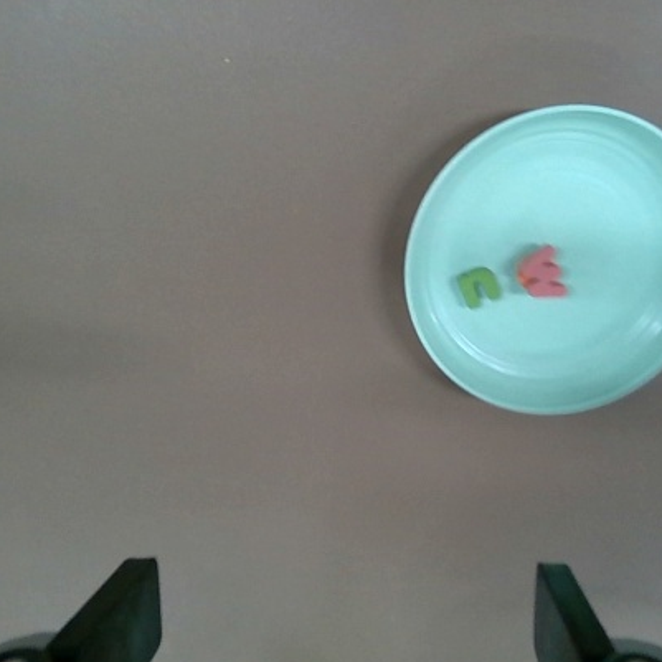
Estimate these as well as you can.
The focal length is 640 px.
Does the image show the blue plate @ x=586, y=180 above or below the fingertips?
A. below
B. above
B
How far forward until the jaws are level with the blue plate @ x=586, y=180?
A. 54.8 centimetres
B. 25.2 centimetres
B
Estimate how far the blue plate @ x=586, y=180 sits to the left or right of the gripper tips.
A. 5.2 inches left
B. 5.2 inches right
B
